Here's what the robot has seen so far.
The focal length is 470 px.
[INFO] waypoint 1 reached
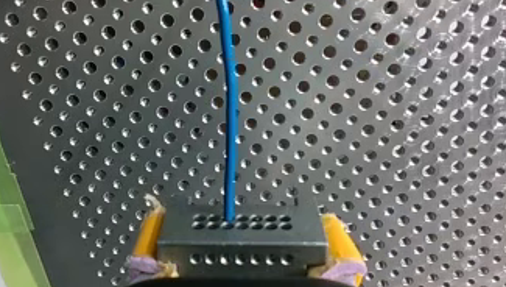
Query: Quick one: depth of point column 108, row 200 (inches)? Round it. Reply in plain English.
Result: Looking through the camera, point column 108, row 200 is about 14 inches away.
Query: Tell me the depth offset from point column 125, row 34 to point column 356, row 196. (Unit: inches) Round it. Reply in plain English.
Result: The additional distance from the camera to point column 356, row 196, beyond point column 125, row 34, is 2 inches.
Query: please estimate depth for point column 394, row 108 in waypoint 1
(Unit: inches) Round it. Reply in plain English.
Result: The camera is separated from point column 394, row 108 in waypoint 1 by 13 inches.
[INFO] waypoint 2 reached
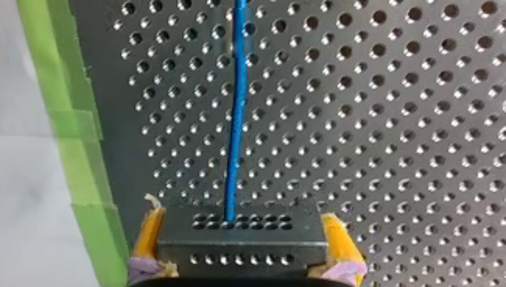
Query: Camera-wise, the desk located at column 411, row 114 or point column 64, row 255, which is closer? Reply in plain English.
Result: Looking at the desk located at column 411, row 114 and point column 64, row 255, the camera sits closer to the desk located at column 411, row 114.
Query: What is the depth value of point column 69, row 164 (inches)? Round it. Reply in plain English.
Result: Seen from the camera, point column 69, row 164 lies at a depth of 15 inches.
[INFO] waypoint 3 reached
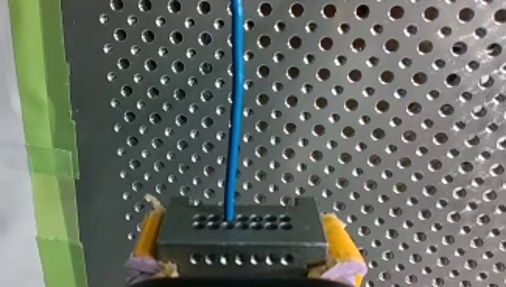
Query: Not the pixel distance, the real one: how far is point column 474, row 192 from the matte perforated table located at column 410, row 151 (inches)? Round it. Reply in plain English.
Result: The distance separating point column 474, row 192 and the matte perforated table located at column 410, row 151 is roughly 2 inches.
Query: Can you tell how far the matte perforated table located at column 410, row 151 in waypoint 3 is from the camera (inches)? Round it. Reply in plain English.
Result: The depth of the matte perforated table located at column 410, row 151 in waypoint 3 is 13 inches.
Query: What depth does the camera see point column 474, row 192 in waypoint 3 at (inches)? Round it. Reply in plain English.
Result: The range from the camera to point column 474, row 192 in waypoint 3 is 13 inches.
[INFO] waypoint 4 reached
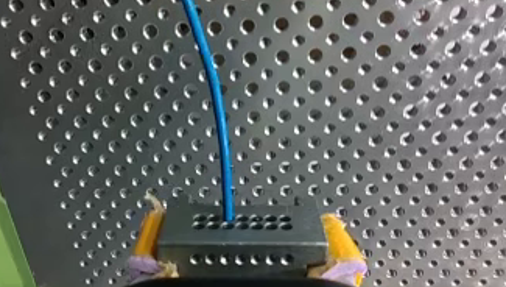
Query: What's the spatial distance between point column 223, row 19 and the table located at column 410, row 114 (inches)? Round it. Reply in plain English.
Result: A straight line from point column 223, row 19 to the table located at column 410, row 114 would be 5 inches long.
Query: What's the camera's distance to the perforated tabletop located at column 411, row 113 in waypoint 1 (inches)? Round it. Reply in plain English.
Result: The distance from the camera to the perforated tabletop located at column 411, row 113 in waypoint 1 is 13 inches.
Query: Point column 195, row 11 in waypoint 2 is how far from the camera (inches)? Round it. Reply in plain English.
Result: Relative to the camera, point column 195, row 11 in waypoint 2 sits at a depth of 12 inches.
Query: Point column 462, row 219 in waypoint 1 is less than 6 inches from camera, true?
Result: nope
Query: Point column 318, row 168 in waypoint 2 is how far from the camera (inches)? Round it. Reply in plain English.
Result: The camera sees point column 318, row 168 in waypoint 2 at a depth of 14 inches.
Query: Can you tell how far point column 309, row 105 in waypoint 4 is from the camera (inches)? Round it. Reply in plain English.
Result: The camera depth at point column 309, row 105 in waypoint 4 is 12 inches.
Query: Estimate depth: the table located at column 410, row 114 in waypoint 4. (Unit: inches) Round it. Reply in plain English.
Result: The estimated depth of the table located at column 410, row 114 in waypoint 4 from the camera is 12 inches.
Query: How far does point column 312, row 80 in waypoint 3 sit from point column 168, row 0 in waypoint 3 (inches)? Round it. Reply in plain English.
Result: Point column 168, row 0 in waypoint 3 and point column 312, row 80 in waypoint 3 are 4 inches apart.
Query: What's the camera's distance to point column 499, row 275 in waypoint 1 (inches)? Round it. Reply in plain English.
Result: The distance from the camera to point column 499, row 275 in waypoint 1 comes out to 15 inches.
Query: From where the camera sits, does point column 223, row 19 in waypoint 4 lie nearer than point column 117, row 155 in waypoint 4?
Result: yep
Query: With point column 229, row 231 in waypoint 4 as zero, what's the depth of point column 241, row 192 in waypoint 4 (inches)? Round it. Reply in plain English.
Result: Relative to the camera, point column 241, row 192 in waypoint 4 is deeper than point column 229, row 231 in waypoint 4 by 9 inches.
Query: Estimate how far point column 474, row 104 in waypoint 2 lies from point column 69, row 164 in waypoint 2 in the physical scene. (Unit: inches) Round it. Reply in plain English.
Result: The vector from point column 69, row 164 in waypoint 2 to point column 474, row 104 in waypoint 2 has a length of 12 inches.
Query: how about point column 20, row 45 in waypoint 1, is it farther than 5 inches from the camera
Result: yep
